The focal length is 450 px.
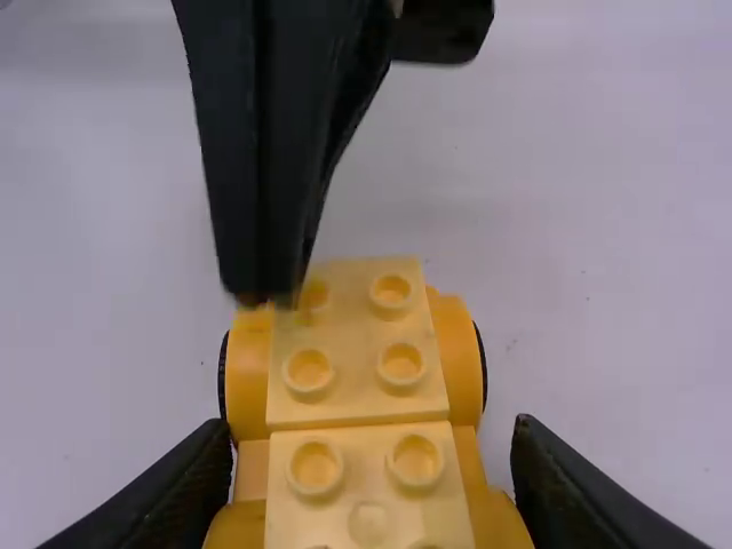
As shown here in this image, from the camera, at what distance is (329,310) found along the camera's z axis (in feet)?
0.304

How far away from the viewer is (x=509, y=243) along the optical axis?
0.165 meters

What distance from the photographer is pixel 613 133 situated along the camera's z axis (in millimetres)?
214

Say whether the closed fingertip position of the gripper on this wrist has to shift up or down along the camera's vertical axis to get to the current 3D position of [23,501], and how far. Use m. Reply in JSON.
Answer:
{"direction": "down", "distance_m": 0.019}

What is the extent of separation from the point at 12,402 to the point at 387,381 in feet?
0.369

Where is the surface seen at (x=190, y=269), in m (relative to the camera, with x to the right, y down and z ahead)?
(-0.062, -0.004, 0.156)

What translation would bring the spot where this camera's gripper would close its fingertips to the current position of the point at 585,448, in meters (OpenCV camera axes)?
(0.056, 0.009, 0.020)

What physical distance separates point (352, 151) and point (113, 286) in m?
0.113

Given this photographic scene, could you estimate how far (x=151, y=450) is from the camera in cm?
11.5

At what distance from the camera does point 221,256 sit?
64 mm

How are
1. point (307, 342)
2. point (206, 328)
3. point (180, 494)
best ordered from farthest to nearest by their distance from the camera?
point (206, 328) > point (307, 342) > point (180, 494)

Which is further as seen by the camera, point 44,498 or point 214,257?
point 214,257

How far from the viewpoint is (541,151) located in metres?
0.204

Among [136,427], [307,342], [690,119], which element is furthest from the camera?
[690,119]

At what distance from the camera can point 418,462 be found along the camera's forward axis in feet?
0.246

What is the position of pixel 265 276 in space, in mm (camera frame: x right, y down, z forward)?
(-15, -1, 66)

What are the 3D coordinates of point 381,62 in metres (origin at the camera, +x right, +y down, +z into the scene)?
(0.003, -0.052, 0.106)

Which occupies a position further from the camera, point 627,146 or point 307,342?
point 627,146

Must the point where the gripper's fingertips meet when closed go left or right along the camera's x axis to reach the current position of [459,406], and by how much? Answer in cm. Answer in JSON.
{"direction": "right", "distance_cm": 1.8}

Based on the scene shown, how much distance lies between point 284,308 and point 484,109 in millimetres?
183

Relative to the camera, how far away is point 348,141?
0.332ft

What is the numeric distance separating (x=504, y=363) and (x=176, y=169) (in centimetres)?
15.7

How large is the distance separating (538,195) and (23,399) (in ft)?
0.621

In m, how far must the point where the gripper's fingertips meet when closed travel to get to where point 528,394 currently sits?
0.054

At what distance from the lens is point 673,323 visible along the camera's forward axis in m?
0.141

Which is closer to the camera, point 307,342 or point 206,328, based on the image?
point 307,342

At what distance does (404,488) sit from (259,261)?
1.66 inches
